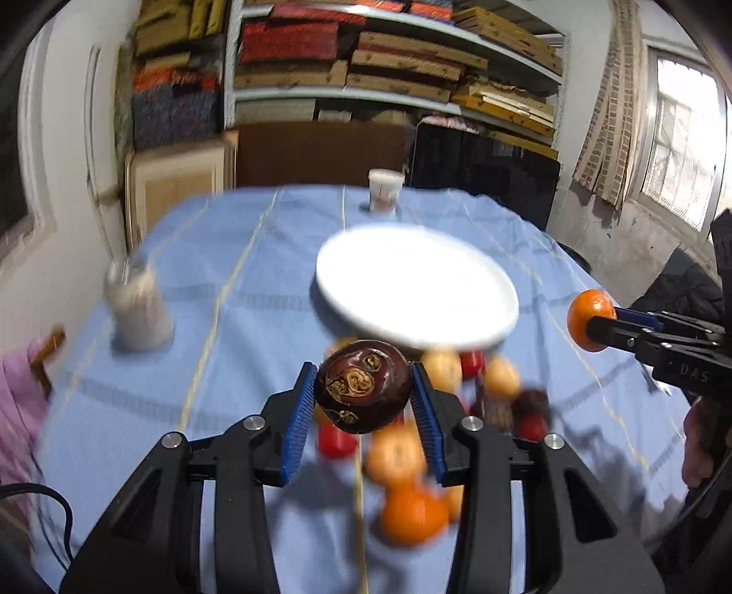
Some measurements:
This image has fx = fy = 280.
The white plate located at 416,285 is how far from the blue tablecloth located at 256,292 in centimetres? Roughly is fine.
20 cm.

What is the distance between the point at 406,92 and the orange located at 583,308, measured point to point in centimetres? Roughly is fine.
139 cm.

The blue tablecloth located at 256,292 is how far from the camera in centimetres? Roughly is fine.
33 cm.

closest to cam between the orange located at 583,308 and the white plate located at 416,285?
The orange.

